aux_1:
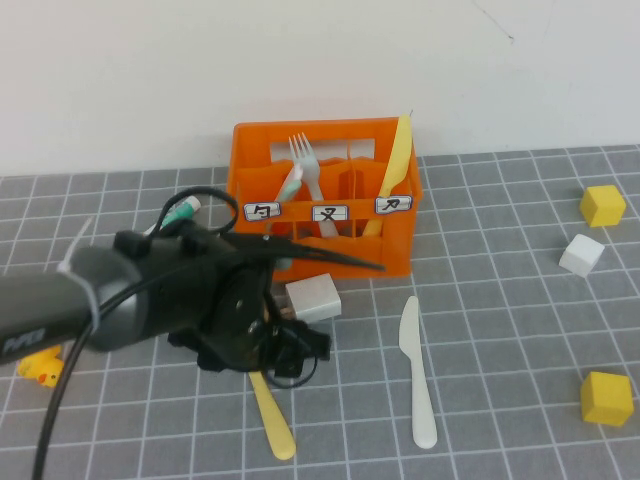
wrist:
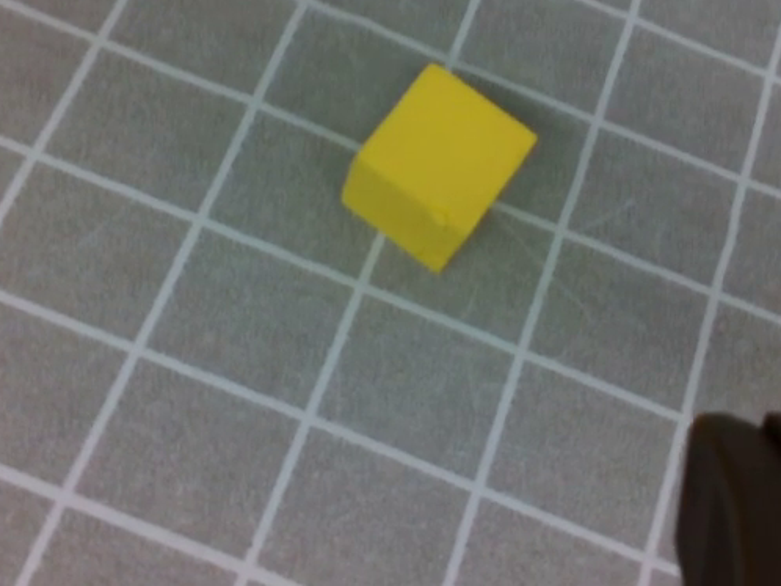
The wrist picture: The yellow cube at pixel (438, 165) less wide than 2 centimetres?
No.
